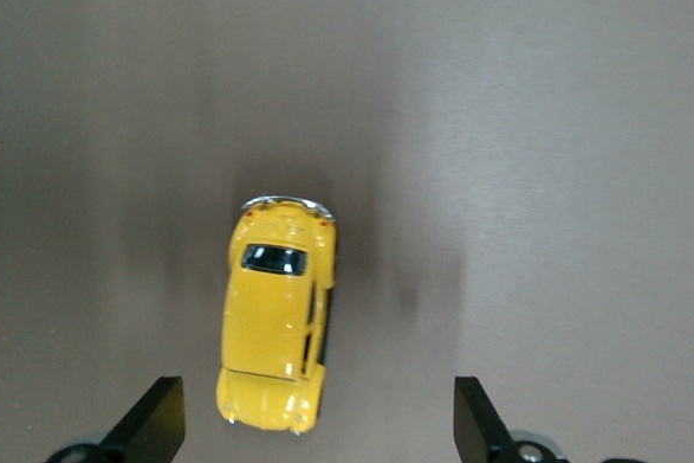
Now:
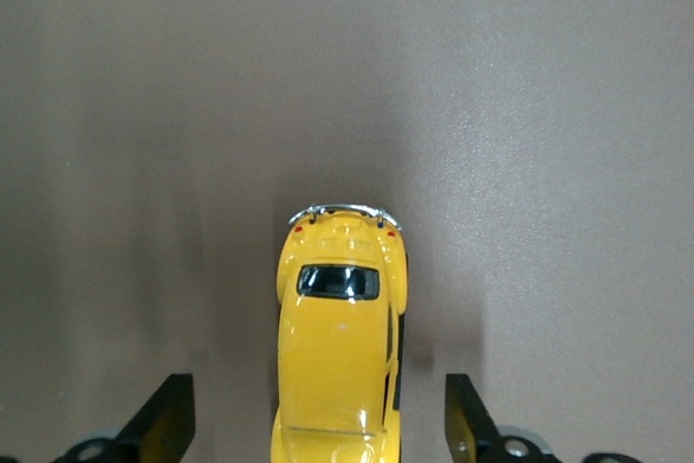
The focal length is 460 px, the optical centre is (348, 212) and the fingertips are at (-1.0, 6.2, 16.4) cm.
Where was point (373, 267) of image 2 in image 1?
[304, 250]
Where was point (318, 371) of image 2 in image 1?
[253, 329]
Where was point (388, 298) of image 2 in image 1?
[314, 276]
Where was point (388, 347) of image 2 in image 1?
[310, 314]
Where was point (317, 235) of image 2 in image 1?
[264, 220]
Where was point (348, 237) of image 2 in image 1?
[288, 224]
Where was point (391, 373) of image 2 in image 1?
[314, 334]
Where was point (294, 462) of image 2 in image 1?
[234, 398]
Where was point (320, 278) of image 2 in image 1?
[262, 256]
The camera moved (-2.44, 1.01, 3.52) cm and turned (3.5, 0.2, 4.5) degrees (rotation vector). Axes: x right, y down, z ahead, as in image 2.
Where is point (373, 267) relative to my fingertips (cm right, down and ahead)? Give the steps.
Match in image 1: (304, 250)
Lens distortion: small
Corrected for the turn = (304, 250) rotated by (-3.5, -0.2, -4.5) degrees = (306, 282)
Shift in x = 306 - 373 = -67 px
Pixels from centre = 306 - 348 = -42 px
Depth = (focal length * move right - pixels from centre * move ahead) / shift = (460 * (-2.44) - (-42) * 3.52) / (-67) = (-1122.4 - (-147.84)) / (-67) = -974.56 / (-67) = 14.5 cm
Right of the camera = (x - centre x) * depth / focal length = (373 - 348) * 14.5 / 460 = 0.8 cm
Down from the camera = (y - centre y) * depth / focal length = (267 - 212) * 14.5 / 460 = 1.7 cm
From the fingertips = (right, down, depth) - fingertips = (0.8, 1.7, 14.5) - (-1.0, 6.2, 16.4) = (1.8, -4.5, -1.9) cm
Between the fingers? no
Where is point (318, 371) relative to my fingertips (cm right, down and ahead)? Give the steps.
Match in image 1: (253, 329)
Lens distortion: small
Corrected for the turn = (253, 329) rotated by (-3.5, -0.2, -4.5) degrees = (260, 367)
Shift in x = 260 - 318 = -58 px
Pixels from centre = 260 - 348 = -88 px
Depth = (focal length * move right - pixels from centre * move ahead) / shift = (460 * (-2.44) - (-88) * 3.52) / (-58) = (-1122.4 - (-309.76)) / (-58) = -812.64 / (-58) = 14.0 cm
Right of the camera = (x - centre x) * depth / focal length = (318 - 348) * 14.0 / 460 = -0.9 cm
Down from the camera = (y - centre y) * depth / focal length = (371 - 212) * 14.0 / 460 = 4.8 cm
From the fingertips = (right, down, depth) - fingertips = (-0.9, 4.8, 14.0) - (-1.0, 6.2, 16.4) = (0.1, -1.4, -2.4) cm
Between the fingers? maybe
